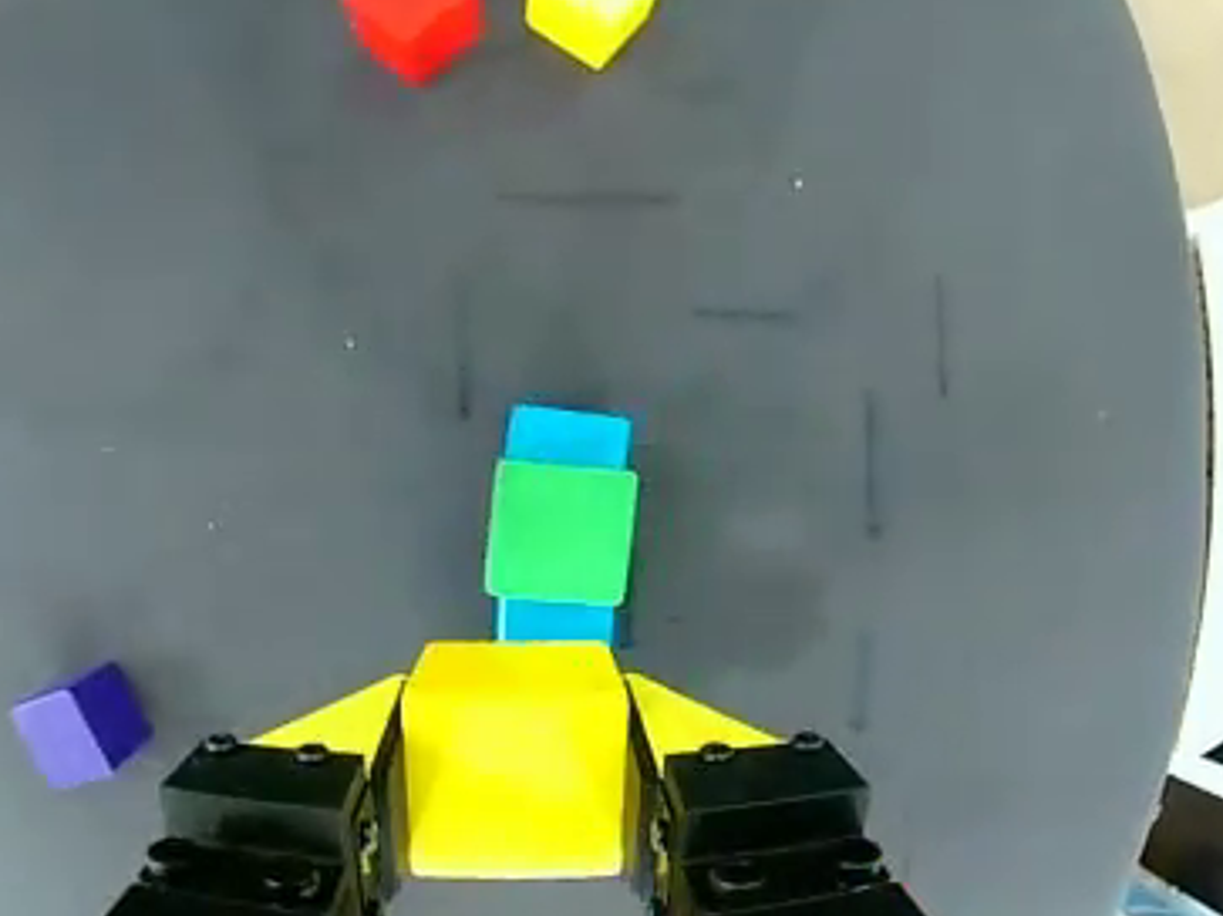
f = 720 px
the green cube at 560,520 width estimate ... 3.0 centimeters
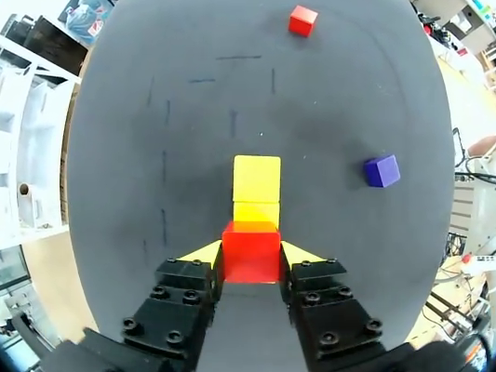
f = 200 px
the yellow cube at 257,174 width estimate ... 3.0 centimeters
